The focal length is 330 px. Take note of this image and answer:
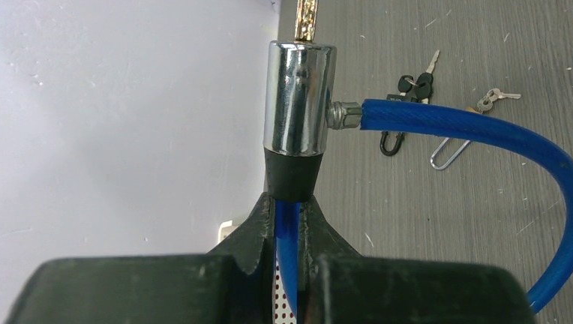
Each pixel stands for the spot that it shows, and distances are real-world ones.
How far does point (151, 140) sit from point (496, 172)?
23.74 inches

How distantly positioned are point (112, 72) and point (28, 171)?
0.237 meters

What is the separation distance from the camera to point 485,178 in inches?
13.36

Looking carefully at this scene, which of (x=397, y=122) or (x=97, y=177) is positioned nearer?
(x=397, y=122)

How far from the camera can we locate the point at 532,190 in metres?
0.301

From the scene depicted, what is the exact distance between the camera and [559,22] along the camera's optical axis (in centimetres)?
31.0

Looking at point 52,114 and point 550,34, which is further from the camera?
point 52,114

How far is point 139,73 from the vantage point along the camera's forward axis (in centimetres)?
67.8

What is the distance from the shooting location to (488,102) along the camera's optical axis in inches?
13.67

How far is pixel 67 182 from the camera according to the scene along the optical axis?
0.580 m

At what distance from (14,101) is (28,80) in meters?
0.045

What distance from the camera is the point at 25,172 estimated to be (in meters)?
0.550

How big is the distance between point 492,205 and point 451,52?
19.9 centimetres

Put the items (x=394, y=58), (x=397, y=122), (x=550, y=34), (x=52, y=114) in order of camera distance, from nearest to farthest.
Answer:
(x=397, y=122) < (x=550, y=34) < (x=394, y=58) < (x=52, y=114)

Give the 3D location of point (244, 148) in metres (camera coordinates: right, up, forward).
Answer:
(-0.101, 0.031, 0.779)

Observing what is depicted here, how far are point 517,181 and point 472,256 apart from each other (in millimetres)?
89

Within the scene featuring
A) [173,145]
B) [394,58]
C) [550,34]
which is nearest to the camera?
[550,34]

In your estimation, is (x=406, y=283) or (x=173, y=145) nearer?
(x=406, y=283)

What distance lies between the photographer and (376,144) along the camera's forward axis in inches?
18.97

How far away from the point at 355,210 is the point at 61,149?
0.527m

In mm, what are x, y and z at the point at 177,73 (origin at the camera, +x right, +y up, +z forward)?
(-242, 196, 721)

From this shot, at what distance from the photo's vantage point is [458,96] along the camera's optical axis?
0.385 metres

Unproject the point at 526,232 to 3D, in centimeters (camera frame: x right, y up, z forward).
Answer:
(22.5, -6.7, 29.9)
